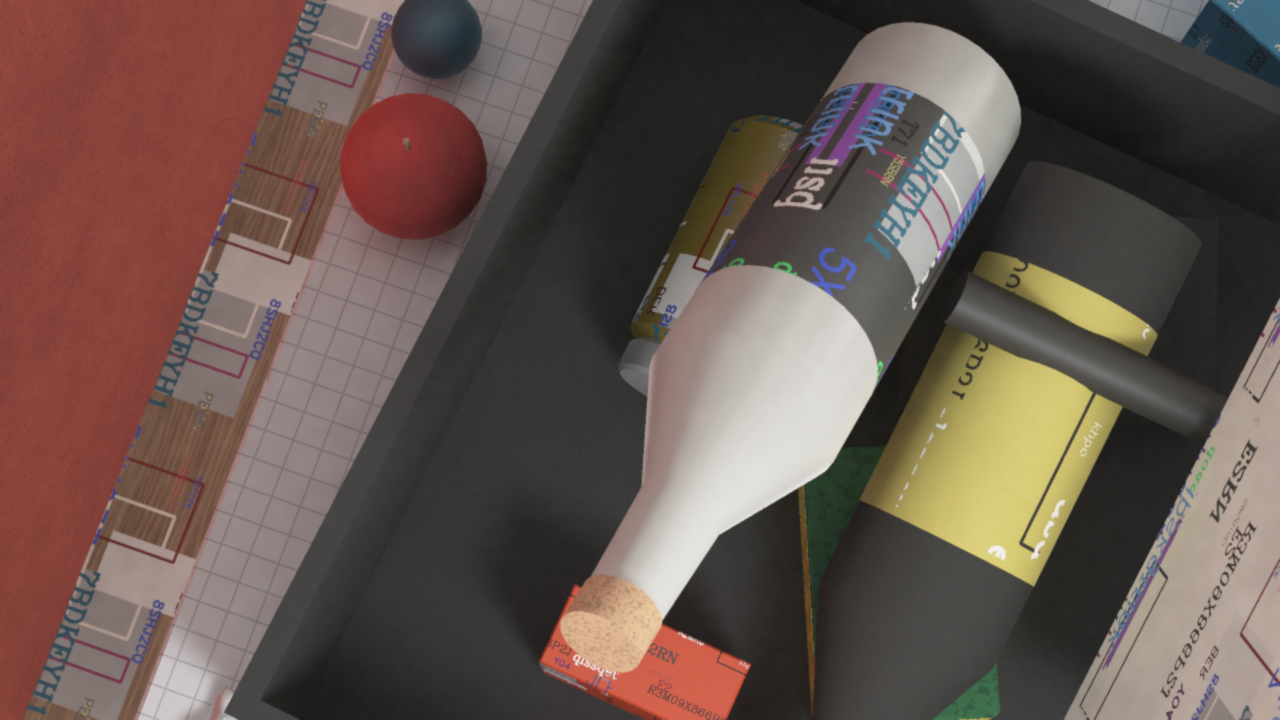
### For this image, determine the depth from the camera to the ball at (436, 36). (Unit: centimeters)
~106.9 cm

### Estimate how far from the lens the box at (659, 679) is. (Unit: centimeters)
~98.9 cm

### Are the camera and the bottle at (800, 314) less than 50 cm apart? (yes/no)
no

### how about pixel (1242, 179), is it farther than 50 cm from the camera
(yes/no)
yes

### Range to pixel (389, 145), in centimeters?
~103.9 cm

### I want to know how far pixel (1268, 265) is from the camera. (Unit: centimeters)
~108.7 cm

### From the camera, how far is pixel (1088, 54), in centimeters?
~101.2 cm

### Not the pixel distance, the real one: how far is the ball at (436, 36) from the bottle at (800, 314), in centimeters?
~26.5 cm

